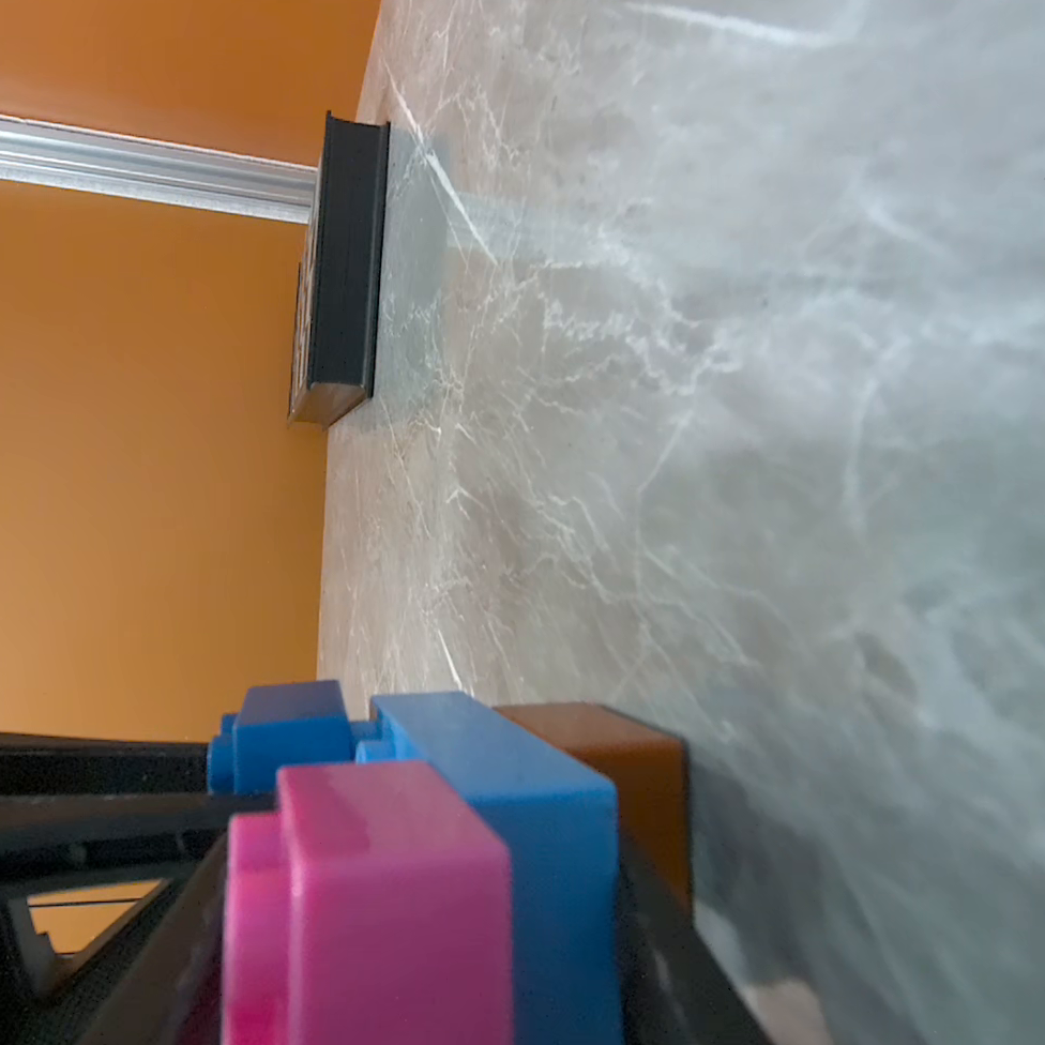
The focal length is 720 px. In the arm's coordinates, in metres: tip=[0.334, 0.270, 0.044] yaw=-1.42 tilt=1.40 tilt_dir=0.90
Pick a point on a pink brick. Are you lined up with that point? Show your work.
Pink brick: pixel (367, 932)
Spot straight below the gripper: (688, 861)
Error right in the image ≈ 0.033 m (as if seen from straight overhead; perspective puts the point's pixel left of the landing spot)
Error up in the image ≈ 0.000 m
Image right, in the arm's axes = (cos(yaw), sin(yaw)) = (cos(-1.42), sin(-1.42)) = (0.150, -0.989)
Image up, in the arm's axes = (-sin(yaw), cos(yaw)) = (0.989, 0.150)
Move = error right × image right + error up × image up = 0.033 × (0.150, -0.989) + 0.000 × (0.989, 0.150) = (0.005, -0.033) m
Target = tip + move = (0.334, 0.270) + (0.005, -0.033) = (0.339, 0.237) m
Distance to move = √(0.005² + (-0.033)²) = 0.033 m
Lined up (within 0.02 m)? 0.033 ≥ 0.02, so no
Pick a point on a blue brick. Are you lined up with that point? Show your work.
Blue brick: pixel (289, 726)
Spot straight below the gripper: (688, 861)
Error right in the image ≈ -0.036 m
Error up in the image ≈ 0.017 m
Image right, in the arm's axes = (cos(yaw), sin(yaw)) = (cos(-1.42), sin(-1.42)) = (0.150, -0.989)
Image up, in the arm's axes = (-sin(yaw), cos(yaw)) = (0.989, 0.150)
Move = error right × image right + error up × image up = -0.036 × (0.150, -0.989) + 0.017 × (0.989, 0.150) = (0.011, 0.038) m
Target = tip + move = (0.334, 0.270) + (0.011, 0.038) = (0.345, 0.308) m
Distance to move = √(0.011² + 0.038²) = 0.040 m
Lined up (within 0.02 m)? 0.040 ≥ 0.02, so no
